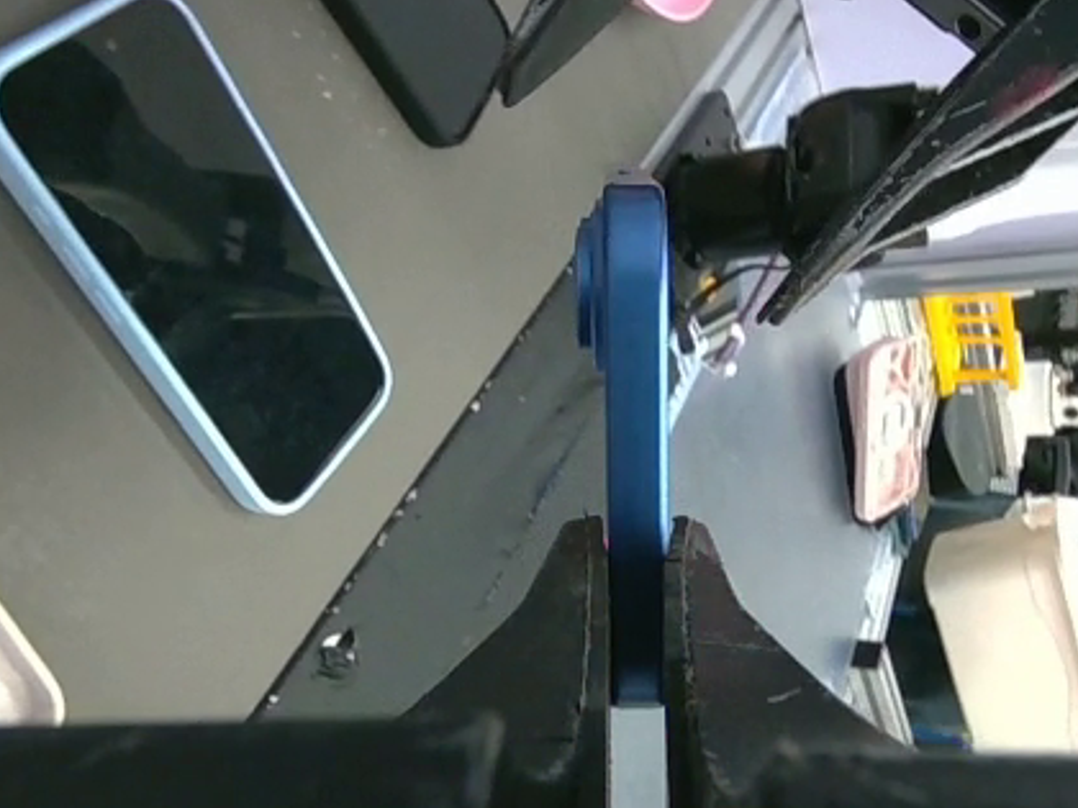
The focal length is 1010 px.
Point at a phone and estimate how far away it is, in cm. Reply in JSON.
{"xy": [114, 121], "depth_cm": 26.6}
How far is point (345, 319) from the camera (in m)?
0.342
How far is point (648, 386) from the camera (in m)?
0.118
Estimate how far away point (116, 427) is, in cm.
27.9
